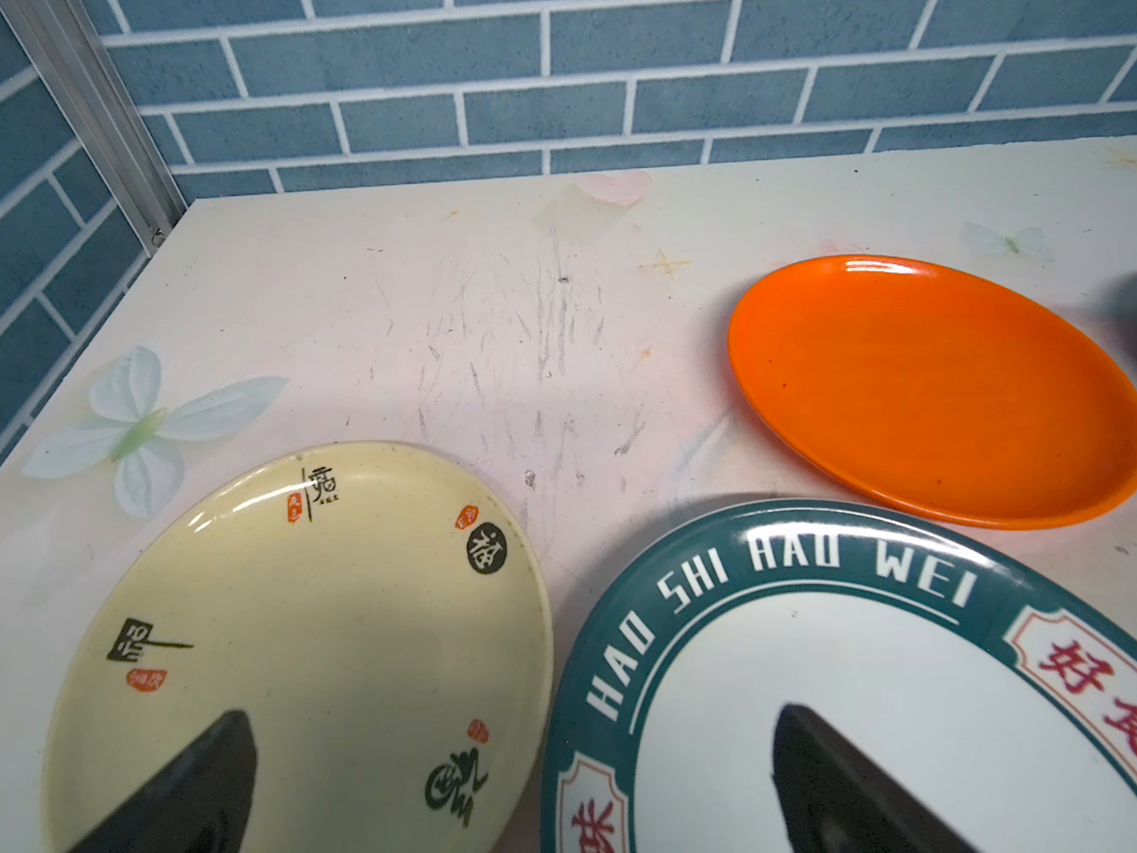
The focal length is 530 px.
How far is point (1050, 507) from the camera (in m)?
0.19
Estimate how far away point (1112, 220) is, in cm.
31.5
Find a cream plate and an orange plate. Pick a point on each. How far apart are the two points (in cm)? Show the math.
Cream plate: pixel (335, 603), depth: about 19.2 cm
Orange plate: pixel (915, 377), depth: about 24.2 cm
Offset in the image plane: about 26.2 cm
Depth offset = 24.2 - 19.2 = 5.0 cm
Straight-line distance = sqrt(offset in the image plane^2 + depth offset^2) = sqrt(26.2^2 + 5.0^2) = 26.7 cm
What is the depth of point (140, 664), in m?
0.18
